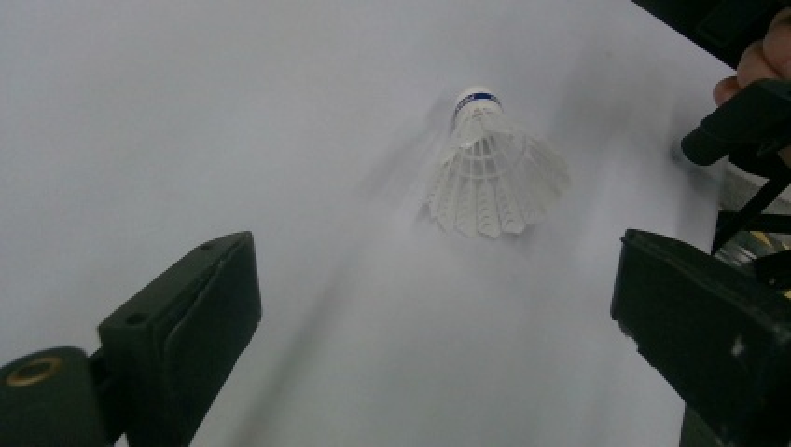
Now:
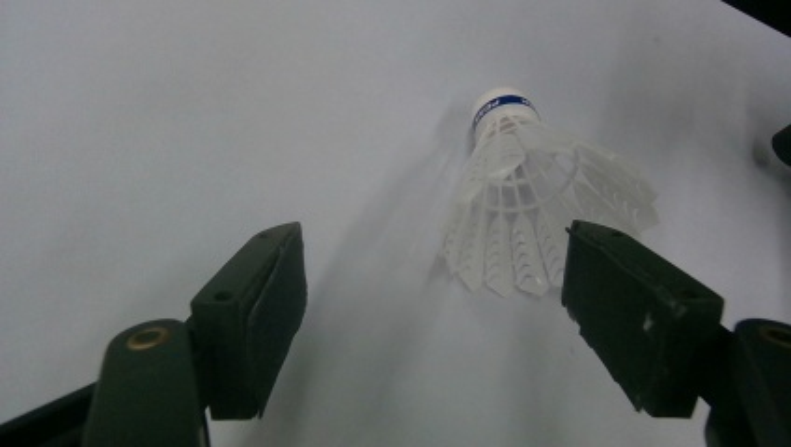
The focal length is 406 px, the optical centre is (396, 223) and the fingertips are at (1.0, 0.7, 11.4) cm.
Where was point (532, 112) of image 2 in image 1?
[497, 106]
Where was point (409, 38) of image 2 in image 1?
[410, 40]
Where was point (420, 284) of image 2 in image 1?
[409, 223]
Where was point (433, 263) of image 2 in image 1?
[419, 209]
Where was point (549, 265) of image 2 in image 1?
[502, 217]
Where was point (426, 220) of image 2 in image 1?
[416, 179]
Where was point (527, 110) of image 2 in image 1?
[493, 104]
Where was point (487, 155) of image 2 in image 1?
[461, 135]
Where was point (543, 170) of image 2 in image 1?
[503, 149]
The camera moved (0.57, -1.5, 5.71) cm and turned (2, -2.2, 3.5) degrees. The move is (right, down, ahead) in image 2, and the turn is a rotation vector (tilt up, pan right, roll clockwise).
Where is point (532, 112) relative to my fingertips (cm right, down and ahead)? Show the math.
Match in image 1: (497, 106)
Lens distortion: small
Without the rotation = (497, 106) rotated by (-2, 2.2, -3.5) degrees = (506, 114)
Parallax in x = 506 − 532 = -26 px
Pixels from centre = 506 − 396 = 110 px
Depth = (focal length × move right − pixels from centre × move ahead) ÷ parallax = (406 × 0.57 − 110 × 5.71) ÷ (-26) = (231.42 − 628.1) ÷ (-26) = -396.68 ÷ (-26) = 15.3 cm
Right of the camera = (x − centre x) × depth ÷ focal length = (532 − 396) × 15.3 ÷ 406 = 5.1 cm
Down from the camera = (y − centre y) × depth ÷ focal length = (112 − 223) × 15.3 ÷ 406 = -4.2 cm
From the fingertips = (right, down, depth) − fingertips = (5.1, -4.2, 15.3) − (1.0, 0.7, 11.4) = (4.1, -4.9, 3.9) cm
Between the fingers? no
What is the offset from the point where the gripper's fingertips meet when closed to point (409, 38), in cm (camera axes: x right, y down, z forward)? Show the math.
Match in image 1: (410, 40)
Lens distortion: small
Without the rotation = (410, 40) rotated by (-2, 2.2, -3.5) degrees = (415, 56)
Parallax in y = 56 − 38 = 18 px
Pixels from centre = 56 − 223 = -167 px
Depth = (focal length × move down − pixels from centre × move ahead) ÷ parallax = (406 × (-1.5) − (-167) × 5.71) ÷ 18 = (-609 − (-953.57)) ÷ 18 = 344.57 ÷ 18 = 19.1 cm
Right of the camera = (x − centre x) × depth ÷ focal length = (409 − 396) × 19.1 ÷ 406 = 0.6 cm
Down from the camera = (y − centre y) × depth ÷ focal length = (38 − 223) × 19.1 ÷ 406 = -8.7 cm
From the fingertips = (right, down, depth) − fingertips = (0.6, -8.7, 19.1) − (1.0, 0.7, 11.4) = (-0.4, -9.4, 7.7) cm
Between the fingers? no
